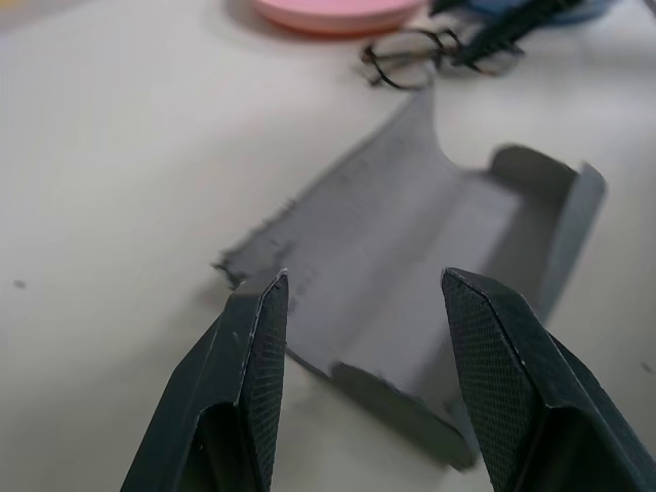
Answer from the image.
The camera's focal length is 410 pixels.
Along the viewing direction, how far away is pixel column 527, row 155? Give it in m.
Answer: About 0.206 m.
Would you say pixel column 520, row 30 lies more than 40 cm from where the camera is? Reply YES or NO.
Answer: NO.
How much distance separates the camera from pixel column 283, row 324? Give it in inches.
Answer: About 3.9 in.
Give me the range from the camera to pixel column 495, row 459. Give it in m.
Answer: About 0.072 m.
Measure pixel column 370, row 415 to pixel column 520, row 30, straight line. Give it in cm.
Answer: About 27.7 cm.
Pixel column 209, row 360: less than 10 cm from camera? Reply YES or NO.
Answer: YES.
